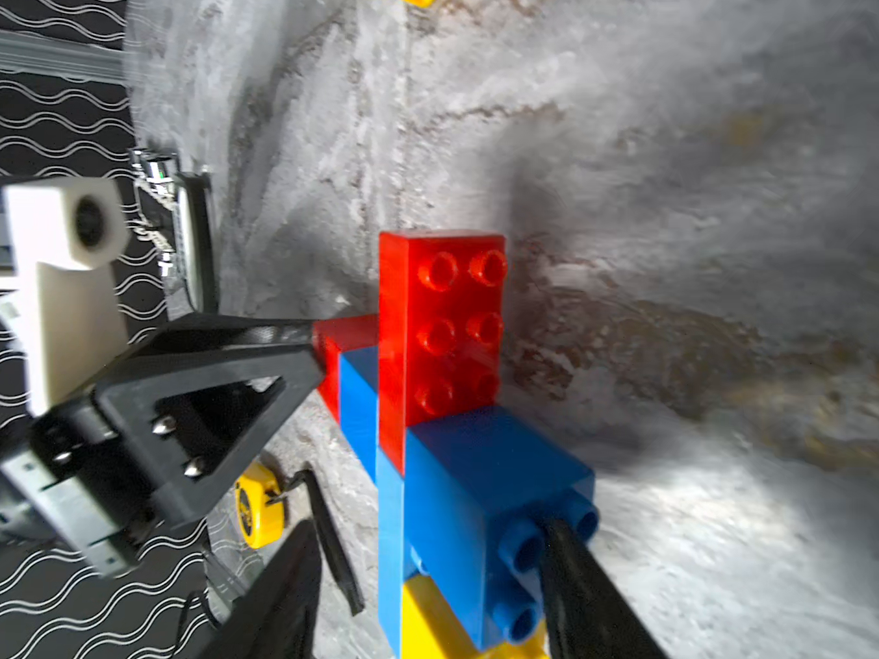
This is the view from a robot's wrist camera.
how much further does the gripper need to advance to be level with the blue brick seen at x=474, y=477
About 0.010 metres along the axis.

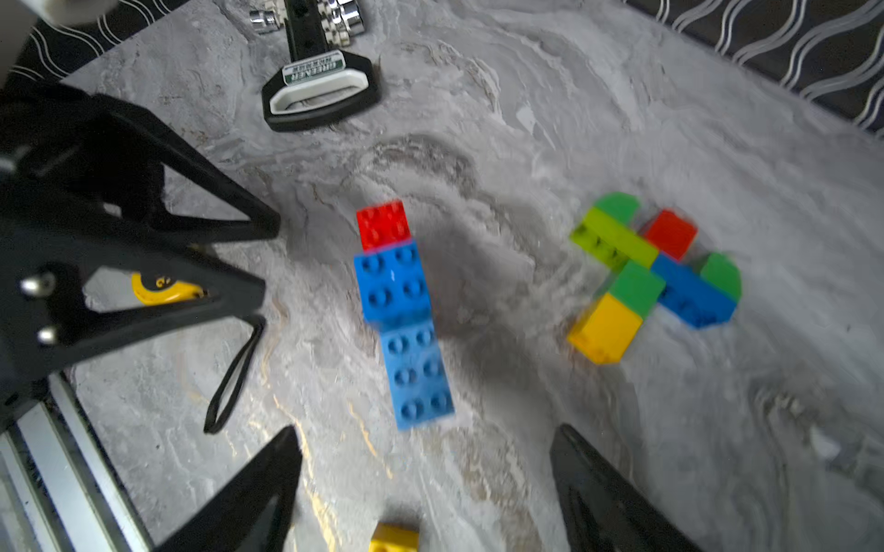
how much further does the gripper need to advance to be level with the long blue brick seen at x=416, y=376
About 0.065 metres along the axis.

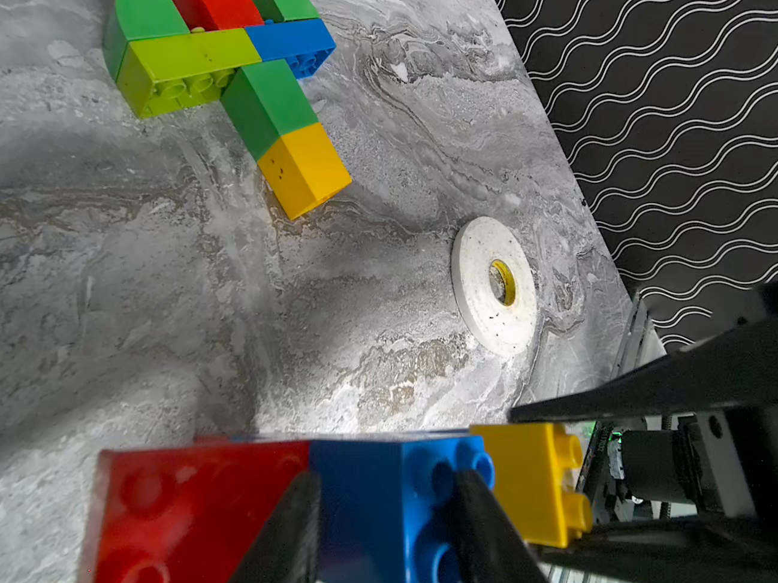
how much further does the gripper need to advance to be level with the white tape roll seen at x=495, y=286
About 0.267 metres along the axis.

